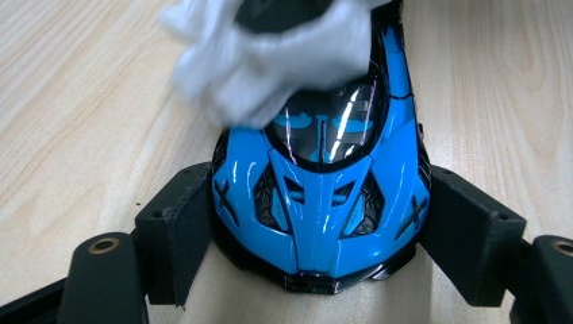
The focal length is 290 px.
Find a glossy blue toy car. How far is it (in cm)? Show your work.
Pixel: (320, 177)
Endpoints: (212, 179), (420, 138)
Apparent size = sqrt((420 - 212)^2 + (179 - 138)^2) = 212 px
Actual size: about 6.0 cm
Depth = focal length * actual size / apparent size = 290 * 6.0 / 212 = 8.2 cm
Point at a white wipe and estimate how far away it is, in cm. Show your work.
Pixel: (241, 69)
Endpoints: (177, 64), (368, 64)
Apparent size = 368 - 177 = 191 px
Actual size: about 4.8 cm
Depth = focal length * actual size / apparent size = 290 * 4.8 / 191 = 7.3 cm
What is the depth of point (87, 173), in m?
0.114
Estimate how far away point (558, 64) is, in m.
0.143
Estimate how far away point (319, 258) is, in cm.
7.3
